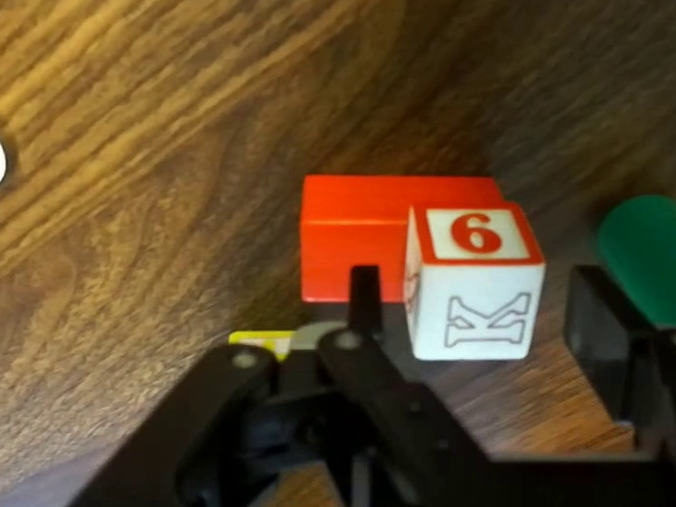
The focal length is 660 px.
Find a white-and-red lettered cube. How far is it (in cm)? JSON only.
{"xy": [474, 260], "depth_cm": 15.6}
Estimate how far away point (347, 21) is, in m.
0.18
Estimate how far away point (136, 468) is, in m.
0.09
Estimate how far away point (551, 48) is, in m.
0.19
